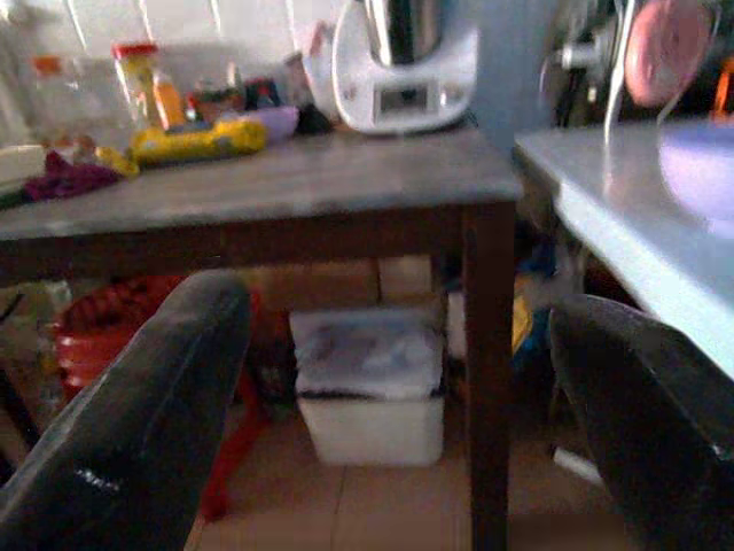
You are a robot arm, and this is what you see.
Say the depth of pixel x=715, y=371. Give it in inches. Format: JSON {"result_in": 2.7}
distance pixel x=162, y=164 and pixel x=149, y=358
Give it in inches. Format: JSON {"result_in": 38.0}
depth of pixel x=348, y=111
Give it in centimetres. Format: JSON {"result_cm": 90.3}
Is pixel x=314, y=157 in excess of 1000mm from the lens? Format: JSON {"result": false}
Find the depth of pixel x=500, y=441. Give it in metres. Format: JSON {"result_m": 0.733}
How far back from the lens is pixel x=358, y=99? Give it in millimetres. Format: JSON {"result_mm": 907}
